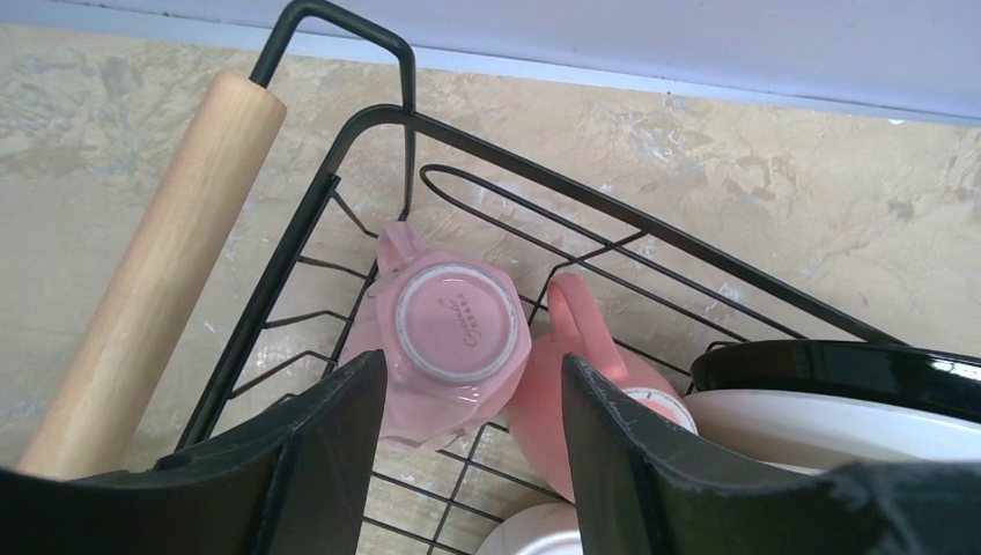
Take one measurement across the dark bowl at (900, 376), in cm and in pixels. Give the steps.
Physical size ~ 2.2 cm
Edges: (836, 394), (842, 341)
Size in the image = sqrt((842 - 836)**2 + (394 - 341)**2) = 53 px
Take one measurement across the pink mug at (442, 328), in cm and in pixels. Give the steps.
Physical size ~ 7.8 cm
Edges: (404, 446), (466, 258)
Size in the image = sqrt((466 - 404)**2 + (446 - 258)**2) = 198 px
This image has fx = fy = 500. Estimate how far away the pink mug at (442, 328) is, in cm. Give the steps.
Distance from the camera = focal length * physical size / size in the image = 500 * 7.8 / 198 = 19.7 cm
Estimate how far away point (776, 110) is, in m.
0.366
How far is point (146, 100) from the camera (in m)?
0.301
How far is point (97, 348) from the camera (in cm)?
11.4
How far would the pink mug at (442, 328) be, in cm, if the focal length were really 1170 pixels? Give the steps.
Distance from the camera = focal length * physical size / size in the image = 1170 * 7.8 / 198 = 46.1 cm
